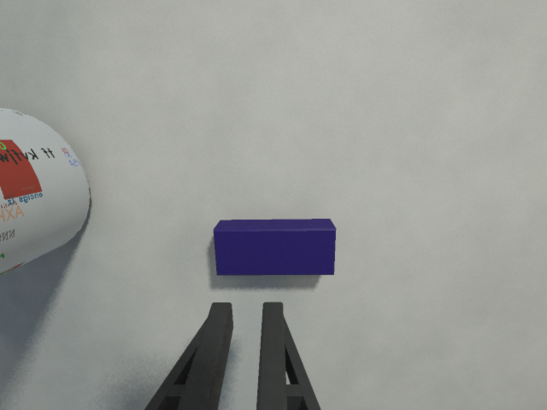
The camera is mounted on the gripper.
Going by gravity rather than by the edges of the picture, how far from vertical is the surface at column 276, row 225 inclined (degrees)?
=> 2
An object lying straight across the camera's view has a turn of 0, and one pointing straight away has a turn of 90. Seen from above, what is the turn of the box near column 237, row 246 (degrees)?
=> 1
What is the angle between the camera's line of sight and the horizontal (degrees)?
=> 76
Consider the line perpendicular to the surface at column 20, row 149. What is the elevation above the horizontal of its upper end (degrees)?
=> 0
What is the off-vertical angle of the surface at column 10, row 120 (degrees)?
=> 0
